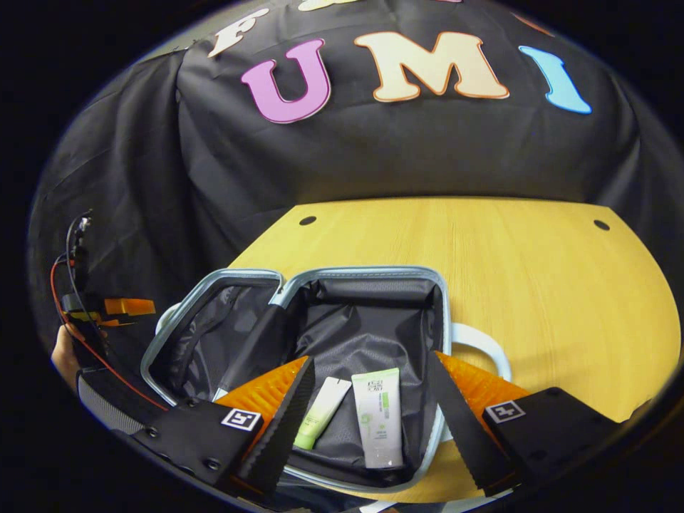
- Depth reading at pixel (426, 129)? Reply in plain English.
- The depth is 45.9 cm.
- depth of the yellow table near (538, 285) relative to the big white tube near (378, 417), how much more
Reply in plain English.
- Estimated 6.1 cm.
- Which of these two is further from the camera: the small green tube near (318, 422), pixel (377, 363)? Reply in plain English.
- Pixel (377, 363) is the more distant one.
- Find the difference in distance from the camera, pixel (385, 96) versus pixel (554, 219). Reply in plain English.
- By about 6.8 cm.
- Please estimate how far the big white tube near (378, 417) lies from the yellow table near (538, 285). Reply in plain English.
- approx 31.5 cm
